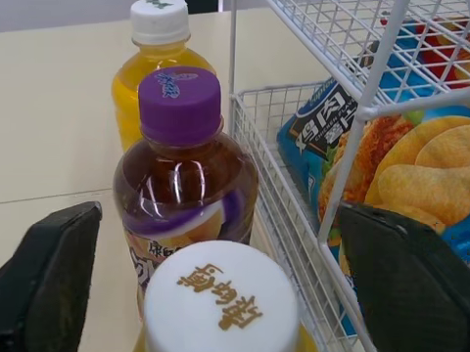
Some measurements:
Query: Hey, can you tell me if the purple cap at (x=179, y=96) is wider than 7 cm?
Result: No
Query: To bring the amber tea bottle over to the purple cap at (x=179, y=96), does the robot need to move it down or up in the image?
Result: Up
